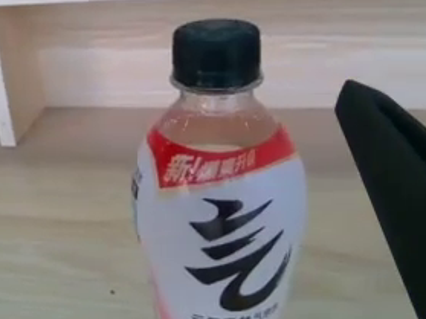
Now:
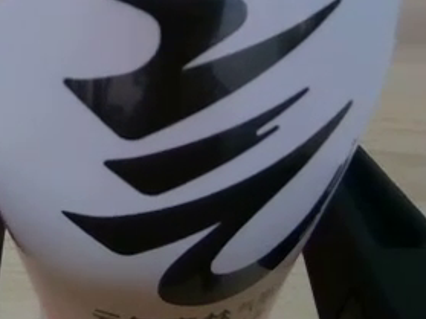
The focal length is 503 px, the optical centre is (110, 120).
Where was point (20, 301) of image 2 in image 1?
out of view
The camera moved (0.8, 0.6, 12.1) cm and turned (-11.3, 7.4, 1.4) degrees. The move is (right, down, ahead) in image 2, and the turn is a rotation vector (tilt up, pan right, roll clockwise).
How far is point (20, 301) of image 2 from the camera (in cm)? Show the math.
Same point in image 1: out of view, so can't triangulate
Estimated depth ≈ 20.3 cm
